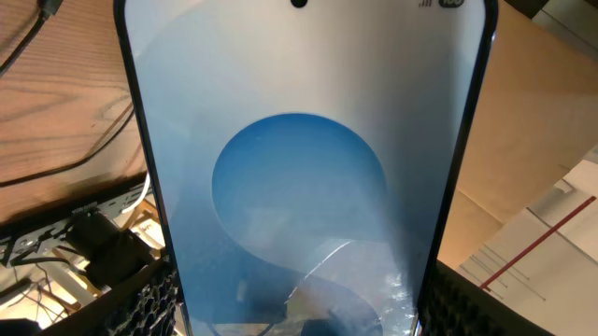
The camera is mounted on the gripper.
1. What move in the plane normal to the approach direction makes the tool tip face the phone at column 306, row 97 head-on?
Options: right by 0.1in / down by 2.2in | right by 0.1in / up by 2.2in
right by 0.1in / up by 2.2in
